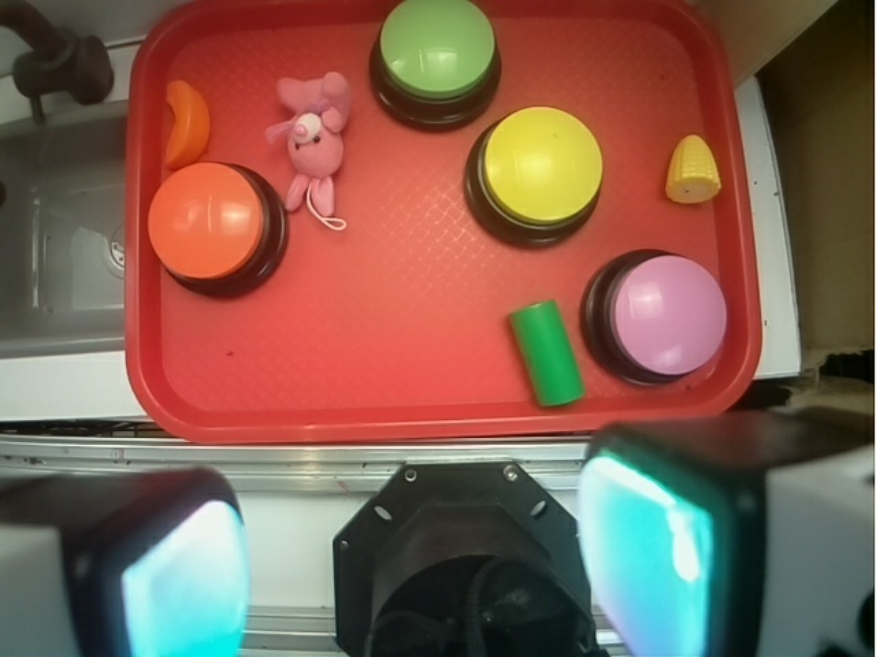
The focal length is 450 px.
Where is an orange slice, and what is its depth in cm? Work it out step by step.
Location: (189, 119)
Edge pixels: (171, 125), (210, 126)
Size in pixels = sqrt((210 - 171)^2 + (126 - 125)^2) = 39 px
Physical size: about 2.4 cm
Distance from the camera = focal length * physical size / size in pixels = 450 * 2.4 / 39 = 27.7 cm
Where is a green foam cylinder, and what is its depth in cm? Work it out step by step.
Location: (548, 355)
Edge pixels: (530, 305), (564, 405)
Size in pixels = sqrt((564 - 530)^2 + (405 - 305)^2) = 106 px
Physical size: about 6.5 cm
Distance from the camera = focal length * physical size / size in pixels = 450 * 6.5 / 106 = 27.6 cm
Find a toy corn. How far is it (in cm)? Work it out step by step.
Location: (691, 169)
Edge pixels: (693, 134), (693, 203)
Size in pixels = 203 - 134 = 69 px
Physical size: about 4.6 cm
Distance from the camera = focal length * physical size / size in pixels = 450 * 4.6 / 69 = 30.0 cm
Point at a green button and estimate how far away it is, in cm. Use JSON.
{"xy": [438, 44], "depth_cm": 26.5}
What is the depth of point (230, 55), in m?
0.30
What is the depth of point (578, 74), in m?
0.30
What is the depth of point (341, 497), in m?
0.29
